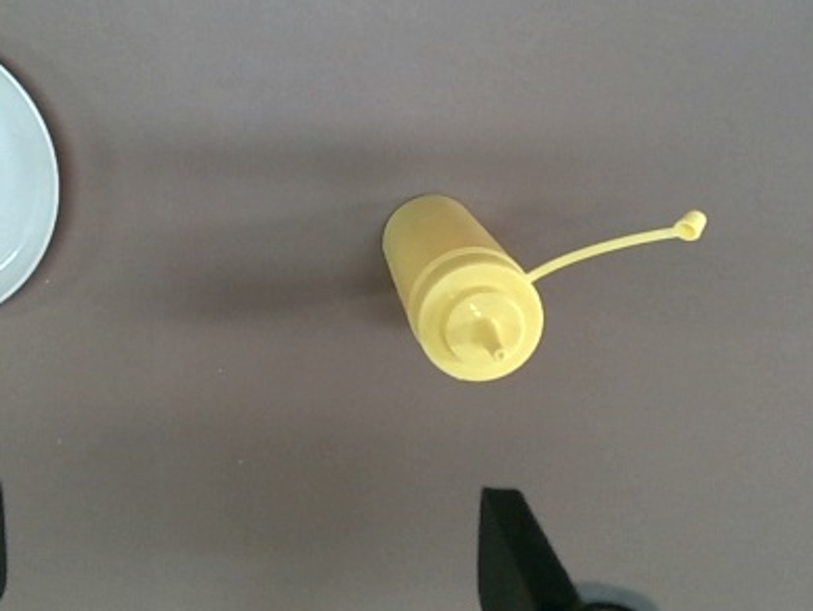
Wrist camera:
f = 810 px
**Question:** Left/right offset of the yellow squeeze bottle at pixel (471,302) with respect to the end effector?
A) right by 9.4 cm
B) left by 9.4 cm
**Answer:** A

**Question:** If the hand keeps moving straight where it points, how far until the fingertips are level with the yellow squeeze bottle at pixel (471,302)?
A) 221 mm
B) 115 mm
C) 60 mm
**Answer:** A

